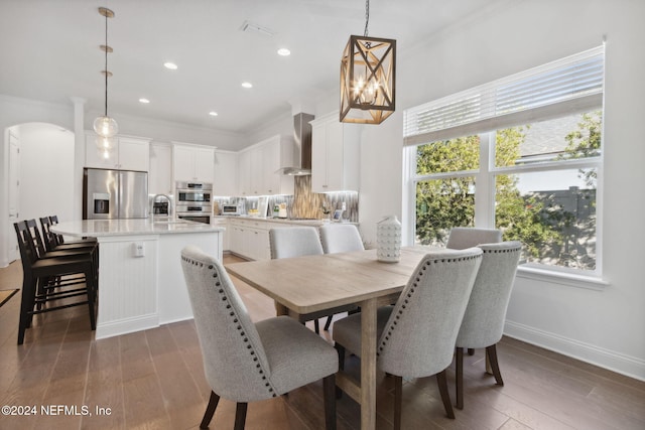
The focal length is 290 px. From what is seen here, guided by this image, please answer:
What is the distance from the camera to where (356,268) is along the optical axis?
1.74 meters

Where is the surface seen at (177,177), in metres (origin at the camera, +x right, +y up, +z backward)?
(-3.10, 0.80, -6.26)

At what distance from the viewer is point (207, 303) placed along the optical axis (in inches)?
41.8

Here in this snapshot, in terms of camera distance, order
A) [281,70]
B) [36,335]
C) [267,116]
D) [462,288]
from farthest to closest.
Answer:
[267,116] → [281,70] → [36,335] → [462,288]

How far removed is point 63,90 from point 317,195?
4446mm

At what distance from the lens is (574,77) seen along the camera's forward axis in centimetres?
229

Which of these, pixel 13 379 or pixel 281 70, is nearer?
pixel 13 379

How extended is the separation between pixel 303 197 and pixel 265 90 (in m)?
1.95

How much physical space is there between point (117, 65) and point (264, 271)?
4051mm

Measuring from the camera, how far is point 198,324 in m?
1.18

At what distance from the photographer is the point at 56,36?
324 cm

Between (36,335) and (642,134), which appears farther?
(36,335)

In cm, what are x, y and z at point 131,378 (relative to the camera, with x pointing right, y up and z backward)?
(-125, -107, -191)

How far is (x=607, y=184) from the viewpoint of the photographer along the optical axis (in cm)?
210

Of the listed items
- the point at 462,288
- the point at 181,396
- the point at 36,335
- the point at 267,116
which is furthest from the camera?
the point at 267,116

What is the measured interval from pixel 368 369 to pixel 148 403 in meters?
1.31

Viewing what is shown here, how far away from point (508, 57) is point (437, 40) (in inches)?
33.1

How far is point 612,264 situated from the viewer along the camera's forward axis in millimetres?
2084

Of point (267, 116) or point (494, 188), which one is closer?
point (494, 188)

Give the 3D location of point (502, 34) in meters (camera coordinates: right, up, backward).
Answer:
(1.63, 1.64, -2.65)

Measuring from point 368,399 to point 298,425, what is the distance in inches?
18.4

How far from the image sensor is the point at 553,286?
7.78 feet

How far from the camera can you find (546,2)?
7.78ft
